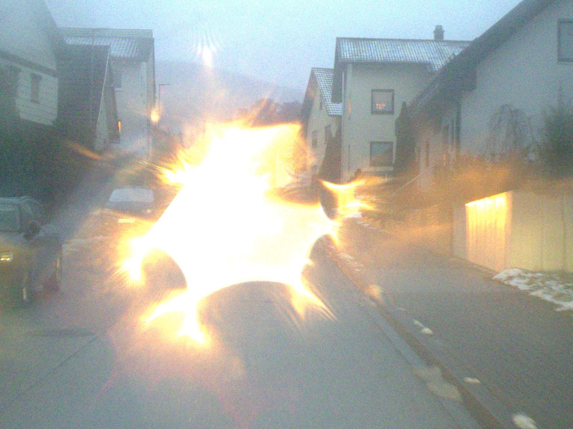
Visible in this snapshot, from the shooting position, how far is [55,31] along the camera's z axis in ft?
178

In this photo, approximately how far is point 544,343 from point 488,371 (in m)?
1.58

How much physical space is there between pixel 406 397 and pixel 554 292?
312 inches

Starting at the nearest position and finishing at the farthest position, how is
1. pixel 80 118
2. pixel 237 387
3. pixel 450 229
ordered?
pixel 237 387 < pixel 450 229 < pixel 80 118

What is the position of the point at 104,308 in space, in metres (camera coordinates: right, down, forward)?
(-2.28, 1.18, 16.29)

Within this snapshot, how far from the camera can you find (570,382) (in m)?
9.43

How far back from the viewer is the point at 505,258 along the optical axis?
21.8 m

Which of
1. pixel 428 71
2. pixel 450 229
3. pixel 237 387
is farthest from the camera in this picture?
pixel 428 71

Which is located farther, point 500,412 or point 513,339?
point 513,339

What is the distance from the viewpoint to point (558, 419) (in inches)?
311

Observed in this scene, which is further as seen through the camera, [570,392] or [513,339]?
[513,339]

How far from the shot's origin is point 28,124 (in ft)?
141

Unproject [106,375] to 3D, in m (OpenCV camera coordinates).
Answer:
(-1.44, 1.28, 10.34)

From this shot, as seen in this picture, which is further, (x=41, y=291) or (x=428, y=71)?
(x=428, y=71)

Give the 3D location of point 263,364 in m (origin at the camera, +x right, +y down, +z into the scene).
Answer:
(-0.20, 1.28, 11.09)

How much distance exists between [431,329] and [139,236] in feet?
87.6

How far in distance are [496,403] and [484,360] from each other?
2134 millimetres

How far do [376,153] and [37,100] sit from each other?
71.9 ft

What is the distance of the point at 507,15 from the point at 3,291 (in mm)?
24512

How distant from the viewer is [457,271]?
22.1m

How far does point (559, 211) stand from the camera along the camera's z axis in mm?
20499

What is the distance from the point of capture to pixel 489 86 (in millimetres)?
37459

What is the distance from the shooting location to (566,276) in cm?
1942
